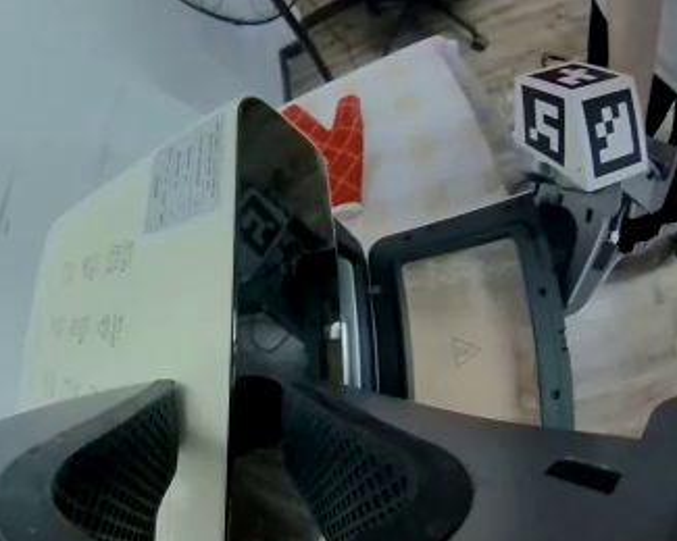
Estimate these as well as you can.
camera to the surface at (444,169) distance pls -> About 39.7 centimeters.
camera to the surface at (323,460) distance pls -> About 8.6 centimeters.
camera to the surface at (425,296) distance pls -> About 37.8 centimeters.
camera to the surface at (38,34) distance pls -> About 30.4 centimeters.
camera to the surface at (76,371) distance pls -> About 10.6 centimeters.
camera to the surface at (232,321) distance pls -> About 9.8 centimeters.
